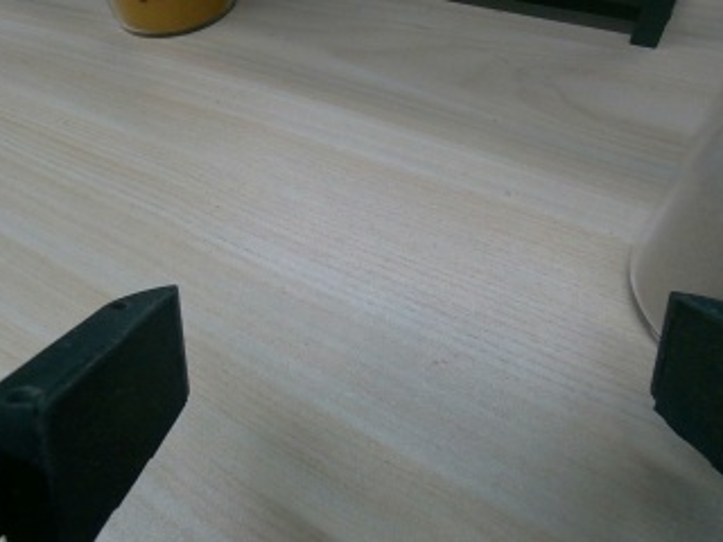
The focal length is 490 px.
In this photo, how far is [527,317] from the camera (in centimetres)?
12.4

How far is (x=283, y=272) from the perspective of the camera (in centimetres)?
14.0

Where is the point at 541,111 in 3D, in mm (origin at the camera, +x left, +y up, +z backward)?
(-63, 56, -171)

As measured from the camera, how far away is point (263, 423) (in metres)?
0.115

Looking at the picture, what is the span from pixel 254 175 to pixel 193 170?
2.3 centimetres

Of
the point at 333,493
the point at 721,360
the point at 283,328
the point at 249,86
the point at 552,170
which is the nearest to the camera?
the point at 721,360

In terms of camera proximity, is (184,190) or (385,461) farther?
(184,190)

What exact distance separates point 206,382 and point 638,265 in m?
0.111

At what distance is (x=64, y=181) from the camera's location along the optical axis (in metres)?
0.174

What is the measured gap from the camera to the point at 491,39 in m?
0.202

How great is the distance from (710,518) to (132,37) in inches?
10.81

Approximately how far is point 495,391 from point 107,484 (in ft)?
0.266

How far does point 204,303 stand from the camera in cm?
13.7

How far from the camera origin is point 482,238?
0.460 feet

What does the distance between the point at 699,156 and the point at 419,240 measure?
7.0 cm

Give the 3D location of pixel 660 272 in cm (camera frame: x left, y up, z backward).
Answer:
(-6.8, 0.0, -10.9)

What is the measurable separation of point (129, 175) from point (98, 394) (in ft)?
0.428

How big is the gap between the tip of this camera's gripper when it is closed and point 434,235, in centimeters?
3.6

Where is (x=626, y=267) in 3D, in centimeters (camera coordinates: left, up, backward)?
(-7.1, 0.1, -13.0)

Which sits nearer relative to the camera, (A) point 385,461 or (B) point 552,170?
(A) point 385,461

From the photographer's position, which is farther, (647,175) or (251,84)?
(251,84)

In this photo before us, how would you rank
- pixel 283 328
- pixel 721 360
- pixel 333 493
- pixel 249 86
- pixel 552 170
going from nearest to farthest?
pixel 721 360 < pixel 333 493 < pixel 283 328 < pixel 552 170 < pixel 249 86

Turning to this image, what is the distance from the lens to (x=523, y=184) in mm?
151

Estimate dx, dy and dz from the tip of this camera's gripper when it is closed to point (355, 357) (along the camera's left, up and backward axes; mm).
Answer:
(13, -15, -10)

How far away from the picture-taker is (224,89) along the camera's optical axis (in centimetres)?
19.8

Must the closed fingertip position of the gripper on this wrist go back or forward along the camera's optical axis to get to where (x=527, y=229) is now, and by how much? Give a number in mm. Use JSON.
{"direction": "forward", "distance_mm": 28}

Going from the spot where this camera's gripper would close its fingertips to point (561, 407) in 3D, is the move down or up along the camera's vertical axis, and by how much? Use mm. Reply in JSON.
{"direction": "down", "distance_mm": 24}
